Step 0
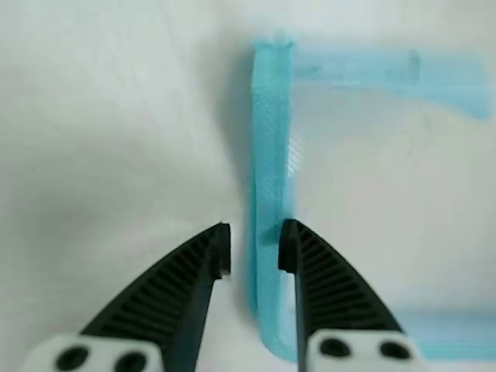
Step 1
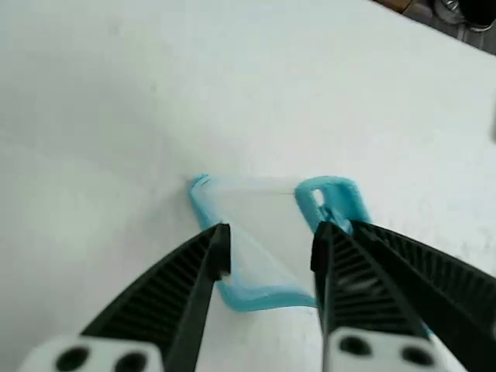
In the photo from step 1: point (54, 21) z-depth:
305 mm
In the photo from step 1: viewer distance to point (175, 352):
78 mm
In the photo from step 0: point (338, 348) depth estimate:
76 mm
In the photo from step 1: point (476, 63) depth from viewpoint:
371 mm
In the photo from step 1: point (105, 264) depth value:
295 mm
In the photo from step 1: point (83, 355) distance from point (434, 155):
367 mm
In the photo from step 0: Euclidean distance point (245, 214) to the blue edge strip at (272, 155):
38 mm
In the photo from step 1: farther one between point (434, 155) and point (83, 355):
Point (434, 155)
